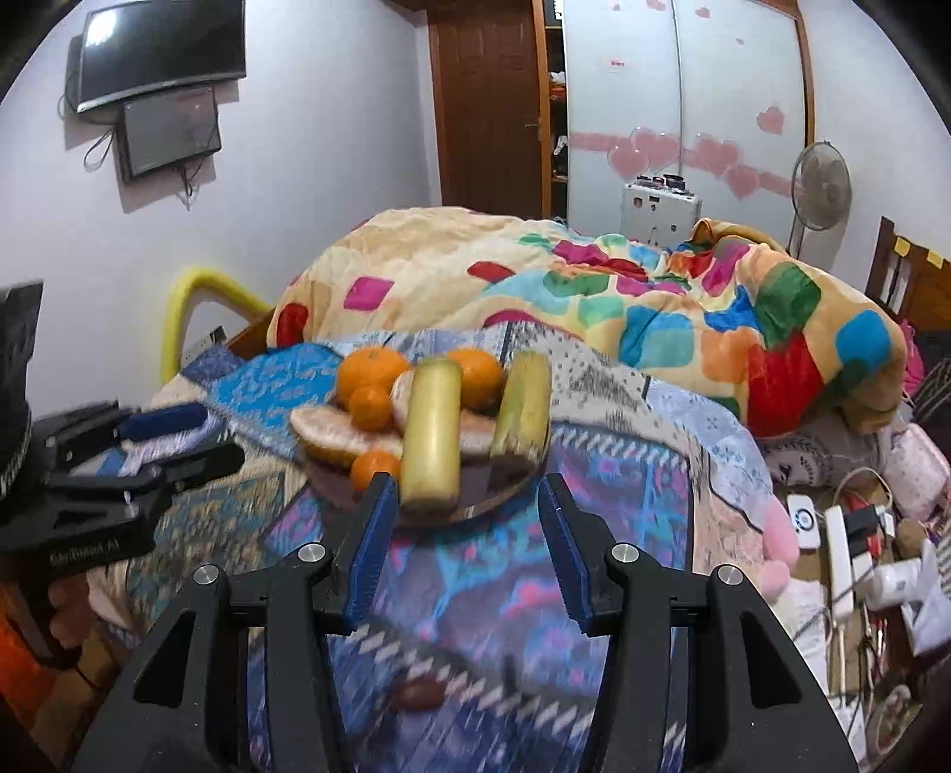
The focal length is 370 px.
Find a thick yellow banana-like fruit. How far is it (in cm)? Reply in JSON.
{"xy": [431, 462], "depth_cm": 21.1}
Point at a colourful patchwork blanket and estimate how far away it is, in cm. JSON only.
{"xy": [724, 317], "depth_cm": 54.0}
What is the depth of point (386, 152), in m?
1.96
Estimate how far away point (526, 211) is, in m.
2.42
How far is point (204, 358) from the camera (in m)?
0.62
